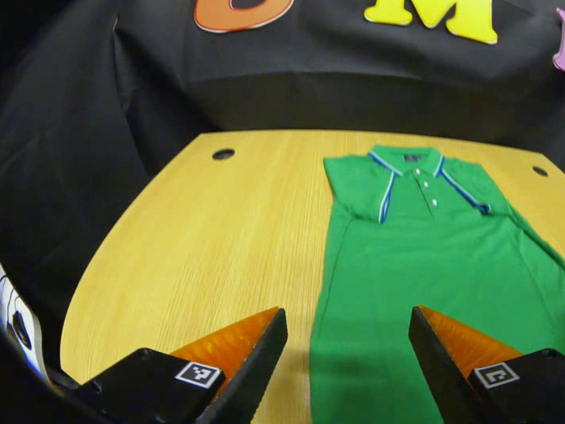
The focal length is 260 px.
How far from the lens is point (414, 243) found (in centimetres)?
29.0

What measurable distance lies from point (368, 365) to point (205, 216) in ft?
1.06

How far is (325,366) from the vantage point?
0.19 m

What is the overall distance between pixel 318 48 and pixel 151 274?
23.70 inches

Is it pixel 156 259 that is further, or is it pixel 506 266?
pixel 156 259

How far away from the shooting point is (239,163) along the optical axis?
527 millimetres

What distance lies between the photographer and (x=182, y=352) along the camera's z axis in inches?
3.80

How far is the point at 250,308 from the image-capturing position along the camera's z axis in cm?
25.9

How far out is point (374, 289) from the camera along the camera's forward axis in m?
0.25

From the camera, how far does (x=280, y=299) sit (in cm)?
26.3

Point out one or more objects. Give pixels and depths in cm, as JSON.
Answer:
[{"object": "green shirt", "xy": [435, 280], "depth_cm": 23.8}, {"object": "worktop", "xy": [205, 240], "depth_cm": 34.9}]

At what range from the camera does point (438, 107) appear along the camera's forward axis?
1.623ft

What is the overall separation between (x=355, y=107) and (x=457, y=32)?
0.36 m

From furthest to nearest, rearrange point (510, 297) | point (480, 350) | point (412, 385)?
point (510, 297), point (412, 385), point (480, 350)

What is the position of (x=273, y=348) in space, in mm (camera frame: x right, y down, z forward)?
(-10, 85, 122)

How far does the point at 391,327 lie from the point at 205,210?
330mm

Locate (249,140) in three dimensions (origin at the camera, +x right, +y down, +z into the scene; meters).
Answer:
(-0.093, -0.205, 0.626)

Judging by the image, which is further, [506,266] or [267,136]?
[267,136]
